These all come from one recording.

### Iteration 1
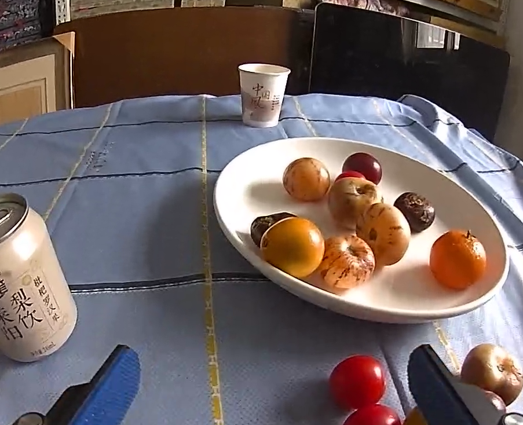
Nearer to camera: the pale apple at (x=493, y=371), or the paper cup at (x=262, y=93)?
pale apple

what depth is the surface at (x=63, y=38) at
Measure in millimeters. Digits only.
1002


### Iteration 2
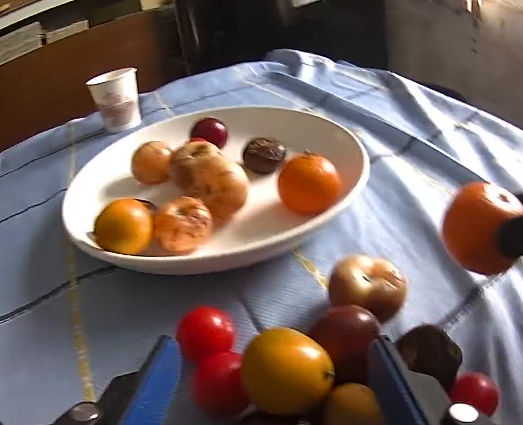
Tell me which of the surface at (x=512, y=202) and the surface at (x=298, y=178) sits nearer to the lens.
surface at (x=512, y=202)

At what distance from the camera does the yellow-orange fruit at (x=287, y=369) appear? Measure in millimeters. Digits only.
124

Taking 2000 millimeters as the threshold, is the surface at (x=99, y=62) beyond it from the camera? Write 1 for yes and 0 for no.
0

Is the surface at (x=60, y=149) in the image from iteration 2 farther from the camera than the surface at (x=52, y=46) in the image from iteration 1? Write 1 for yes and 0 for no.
0

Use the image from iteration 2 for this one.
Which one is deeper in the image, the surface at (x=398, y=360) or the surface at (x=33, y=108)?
surface at (x=33, y=108)

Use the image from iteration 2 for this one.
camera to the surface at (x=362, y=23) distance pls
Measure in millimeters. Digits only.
1412

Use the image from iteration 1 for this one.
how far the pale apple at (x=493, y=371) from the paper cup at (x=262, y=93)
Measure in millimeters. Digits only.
427

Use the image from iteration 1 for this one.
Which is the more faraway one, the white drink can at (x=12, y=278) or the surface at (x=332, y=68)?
surface at (x=332, y=68)

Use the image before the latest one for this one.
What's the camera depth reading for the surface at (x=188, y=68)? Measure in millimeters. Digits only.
1199

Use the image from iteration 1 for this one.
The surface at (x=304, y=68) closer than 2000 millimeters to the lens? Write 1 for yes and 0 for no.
1

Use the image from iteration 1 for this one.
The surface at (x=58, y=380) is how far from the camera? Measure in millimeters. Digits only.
169

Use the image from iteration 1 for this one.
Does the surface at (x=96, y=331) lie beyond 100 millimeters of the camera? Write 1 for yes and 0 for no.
1

